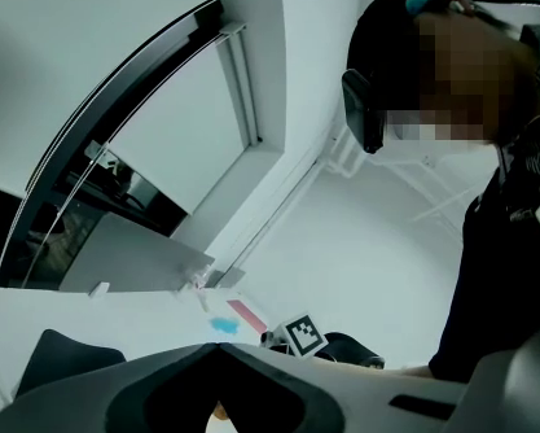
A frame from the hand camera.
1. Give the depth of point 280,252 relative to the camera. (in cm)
around 163.5 cm
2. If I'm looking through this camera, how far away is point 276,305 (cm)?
around 151.1 cm
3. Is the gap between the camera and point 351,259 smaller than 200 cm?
yes
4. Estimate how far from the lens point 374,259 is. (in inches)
around 67.4 in
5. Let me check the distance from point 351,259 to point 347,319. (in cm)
around 50.8 cm
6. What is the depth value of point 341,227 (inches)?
around 69.4 in
